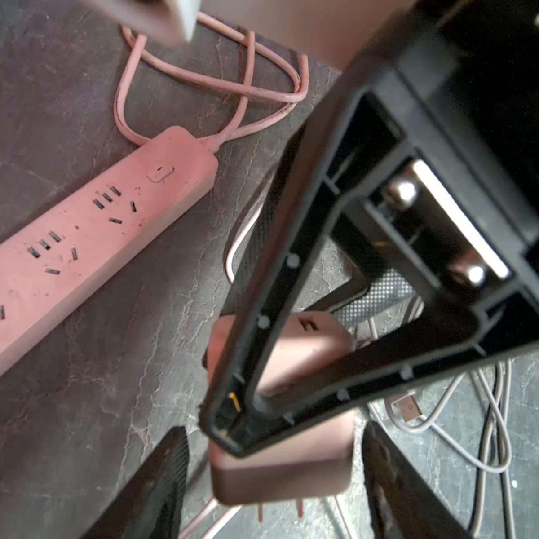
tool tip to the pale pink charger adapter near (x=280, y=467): 0.6 inches.
